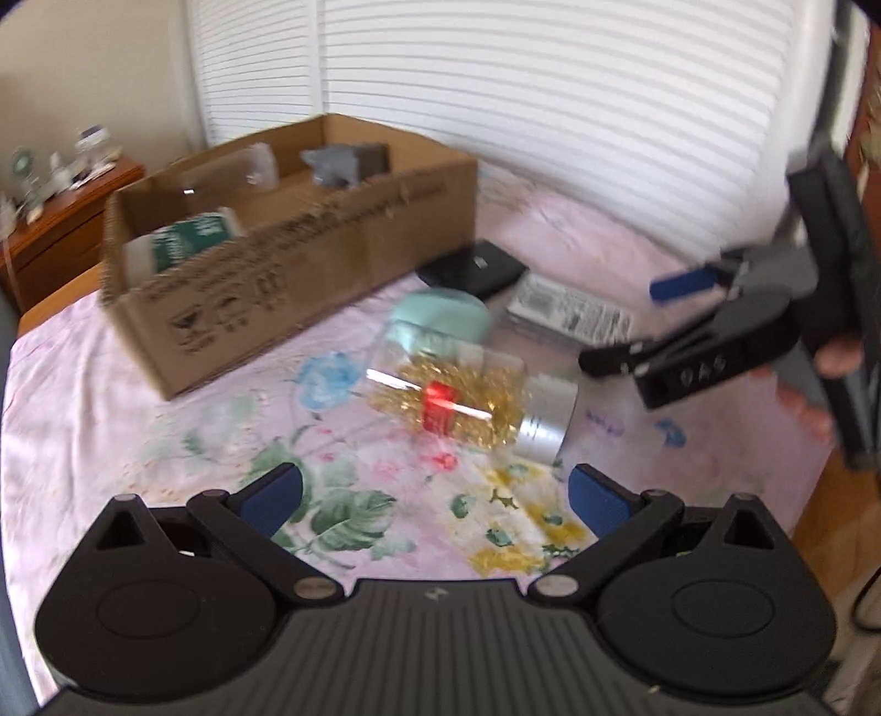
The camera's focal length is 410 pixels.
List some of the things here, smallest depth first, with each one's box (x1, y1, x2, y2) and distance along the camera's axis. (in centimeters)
- gray plastic object: [42, 580, 832, 716]; 4.7 cm
- clear plastic jar: [365, 322, 578, 464]; 17.1 cm
- green and white container: [123, 208, 243, 288]; 20.4 cm
- cardboard box: [100, 115, 477, 399]; 21.3 cm
- black smartphone: [416, 240, 527, 300]; 27.8 cm
- gray plastic object: [301, 143, 389, 188]; 31.6 cm
- clear plastic jar: [180, 143, 279, 214]; 31.9 cm

